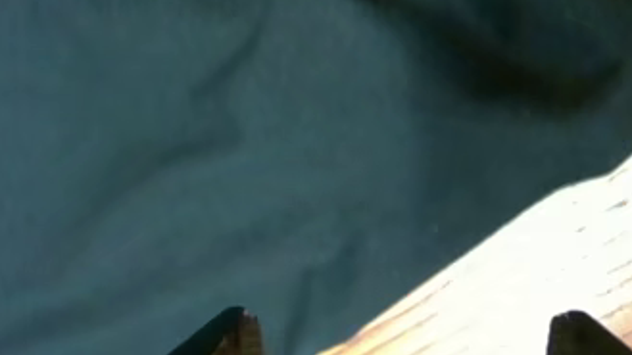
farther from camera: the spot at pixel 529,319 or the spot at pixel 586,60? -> The spot at pixel 529,319.
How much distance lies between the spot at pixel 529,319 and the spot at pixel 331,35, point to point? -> Roughly 141 millimetres.
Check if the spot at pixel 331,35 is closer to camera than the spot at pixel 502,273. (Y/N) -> Y.
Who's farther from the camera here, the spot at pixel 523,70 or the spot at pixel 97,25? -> The spot at pixel 97,25.
